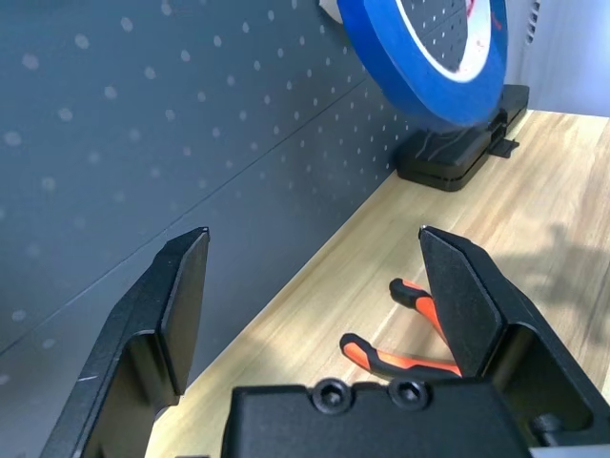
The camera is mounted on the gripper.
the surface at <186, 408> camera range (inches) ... 11.4
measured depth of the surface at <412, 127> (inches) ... 19.3
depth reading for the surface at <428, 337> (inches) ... 11.8
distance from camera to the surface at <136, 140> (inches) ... 8.6
